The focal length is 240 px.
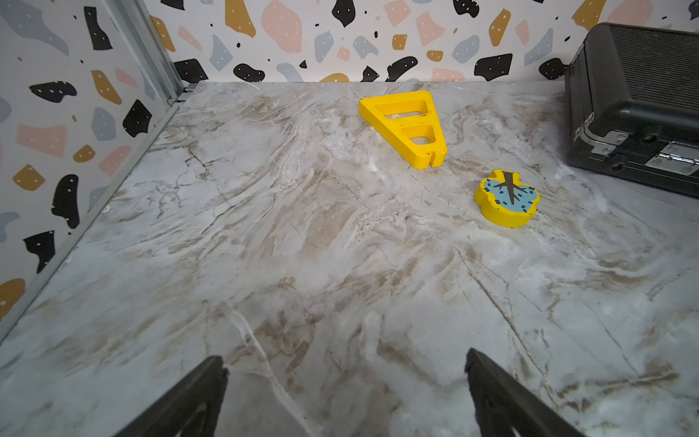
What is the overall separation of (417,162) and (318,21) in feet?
0.88

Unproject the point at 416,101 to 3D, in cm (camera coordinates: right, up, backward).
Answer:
(9.3, 15.3, -32.0)

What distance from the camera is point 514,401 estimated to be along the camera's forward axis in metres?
0.07

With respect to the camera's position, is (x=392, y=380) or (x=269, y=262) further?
(x=269, y=262)

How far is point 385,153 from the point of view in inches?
11.06

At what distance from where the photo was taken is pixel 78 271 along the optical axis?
0.657 feet

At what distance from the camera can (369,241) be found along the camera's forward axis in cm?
21.2

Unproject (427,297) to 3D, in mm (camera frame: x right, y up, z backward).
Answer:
(61, -49, -182)

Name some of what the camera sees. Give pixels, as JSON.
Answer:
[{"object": "black ribbed hard case", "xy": [639, 97]}]

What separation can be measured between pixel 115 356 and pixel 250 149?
21.3cm

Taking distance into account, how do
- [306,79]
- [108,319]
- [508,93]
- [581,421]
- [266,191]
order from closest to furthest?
[581,421] < [108,319] < [266,191] < [508,93] < [306,79]

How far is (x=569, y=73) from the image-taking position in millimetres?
337

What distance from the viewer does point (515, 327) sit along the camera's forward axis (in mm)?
168

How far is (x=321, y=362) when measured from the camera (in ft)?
0.52

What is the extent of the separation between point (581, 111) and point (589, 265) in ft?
0.55

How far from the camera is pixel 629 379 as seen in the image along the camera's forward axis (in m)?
0.15

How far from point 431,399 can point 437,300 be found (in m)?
0.06

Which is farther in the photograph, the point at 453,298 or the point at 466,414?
the point at 453,298
